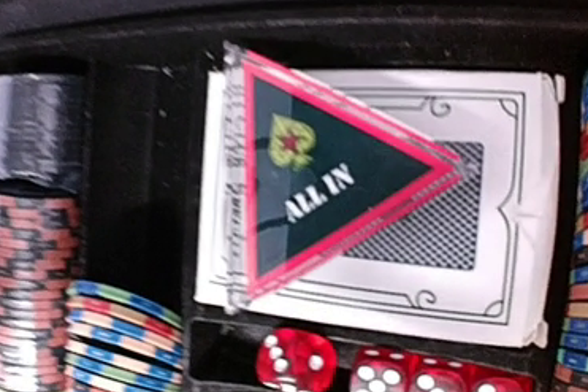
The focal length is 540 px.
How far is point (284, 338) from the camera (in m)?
0.143
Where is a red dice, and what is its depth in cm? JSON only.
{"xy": [297, 361], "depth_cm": 14.1}
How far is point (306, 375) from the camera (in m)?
0.140
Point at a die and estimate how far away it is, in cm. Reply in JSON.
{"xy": [378, 384], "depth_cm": 13.1}
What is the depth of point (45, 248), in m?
0.164
